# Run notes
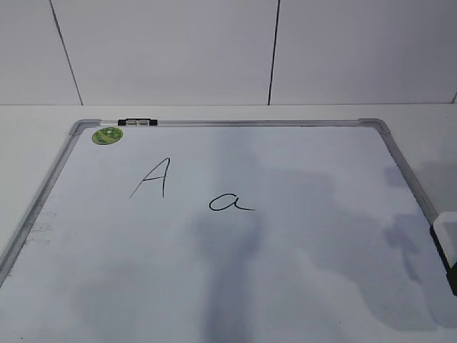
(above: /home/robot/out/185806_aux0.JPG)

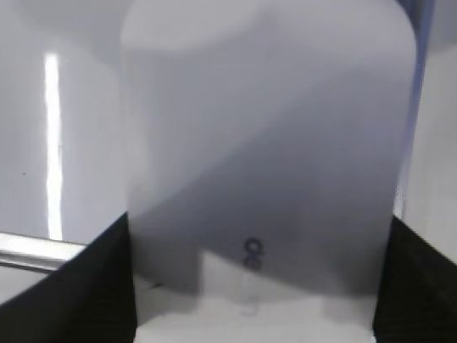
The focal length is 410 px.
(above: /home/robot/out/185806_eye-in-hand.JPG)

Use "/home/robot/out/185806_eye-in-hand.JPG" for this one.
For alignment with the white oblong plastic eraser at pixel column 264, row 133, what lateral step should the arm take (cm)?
right by 0.2 centimetres
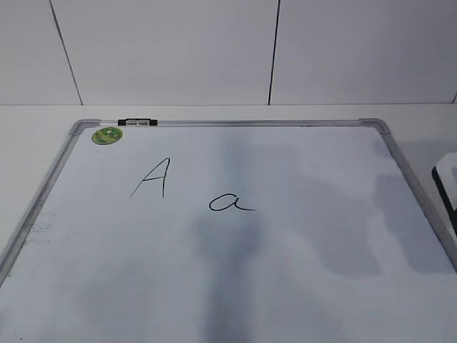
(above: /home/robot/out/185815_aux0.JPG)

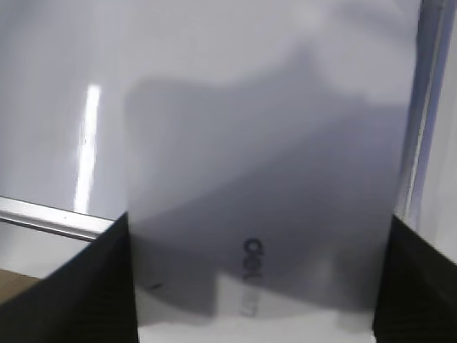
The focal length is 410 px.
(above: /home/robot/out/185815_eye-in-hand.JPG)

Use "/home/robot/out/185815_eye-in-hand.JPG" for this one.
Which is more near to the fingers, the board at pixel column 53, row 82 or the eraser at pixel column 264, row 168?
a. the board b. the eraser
b
